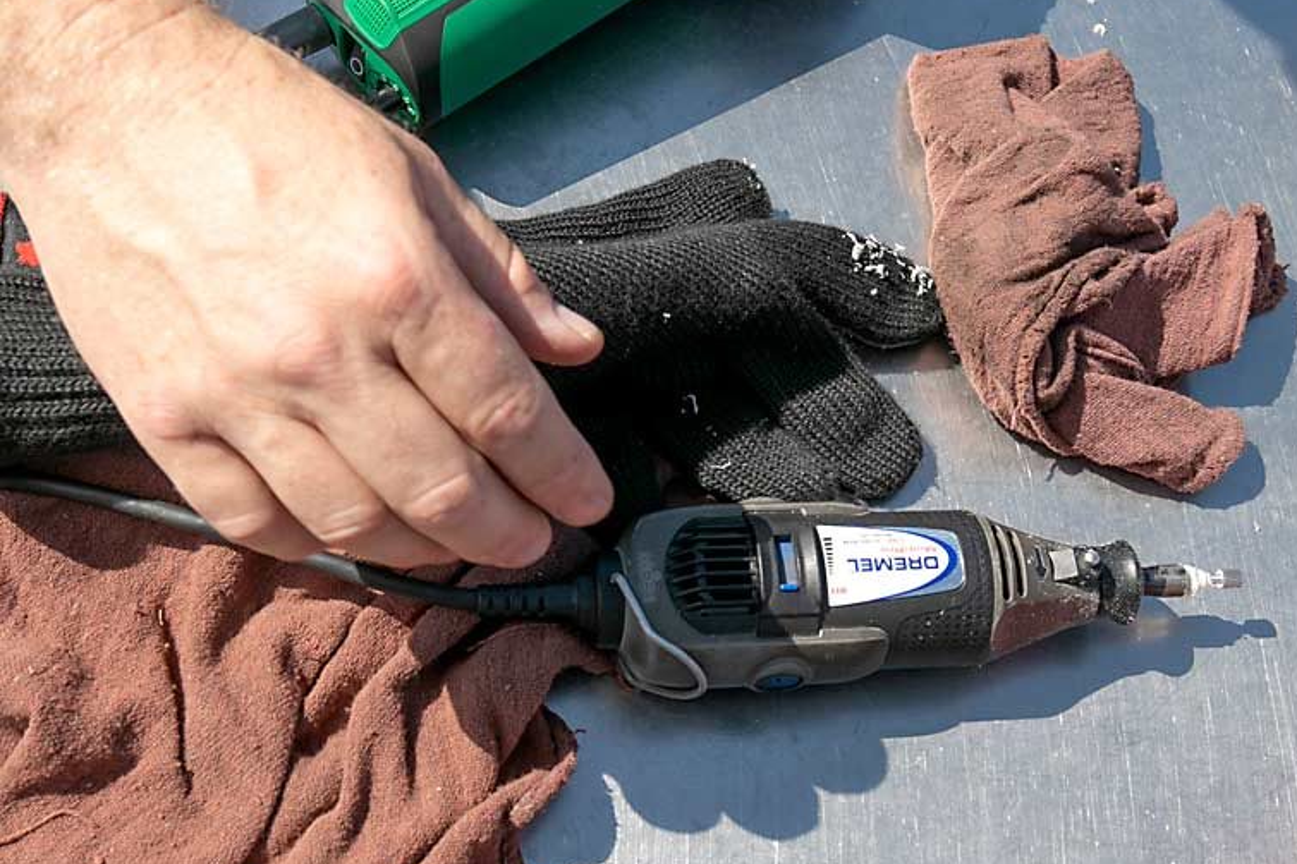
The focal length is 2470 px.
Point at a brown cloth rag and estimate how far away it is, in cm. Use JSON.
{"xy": [1081, 260], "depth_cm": 83.4}
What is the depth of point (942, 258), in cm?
84.2
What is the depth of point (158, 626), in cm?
75.3
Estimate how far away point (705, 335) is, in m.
0.79
